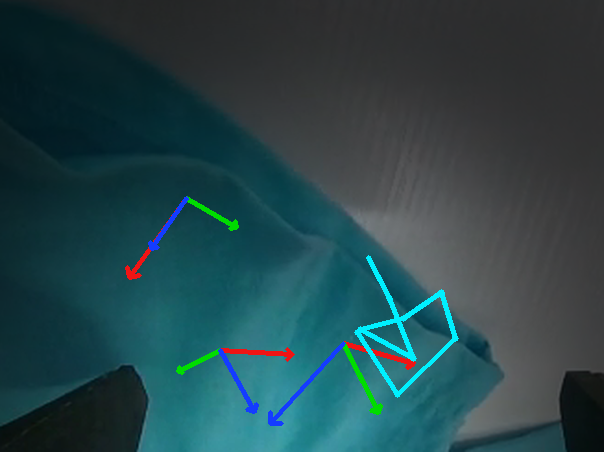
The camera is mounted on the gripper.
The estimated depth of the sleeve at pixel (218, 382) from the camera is 17.0 cm.
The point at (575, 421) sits 13.1 cm from the camera.
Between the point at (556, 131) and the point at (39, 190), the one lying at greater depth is the point at (556, 131).
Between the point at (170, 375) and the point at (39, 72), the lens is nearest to the point at (39, 72).
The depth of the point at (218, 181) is 14.9 cm.
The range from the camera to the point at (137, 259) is 15.0 cm.
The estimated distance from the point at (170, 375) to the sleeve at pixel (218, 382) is 1.1 cm.
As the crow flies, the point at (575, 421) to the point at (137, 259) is 9.2 cm.
